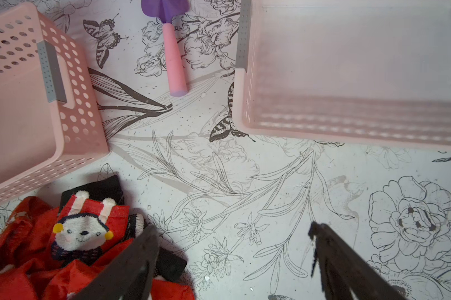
> Toward which side of the frame must the pink handle be moved to get to the white basket at [372, 51]? Select left or right.
1) right 2) left
1
> Would the pink basket at [38, 136] need to be moved right to sit directly in line with the unmoving gripper?
1) Yes 2) No
1
> Based on this camera view, which vertical direction (up or down) moves the gripper toward the white basket at [372, 51]?
1) down 2) up
2
> Measured from the pink handle, is the pink basket at [38, 136] up or down in the camera frame?
1) down 2) up
1
> Would 90 mm of travel straight ahead put the fingertips short of the pink basket at [38, 136]?
1) Yes 2) No
1
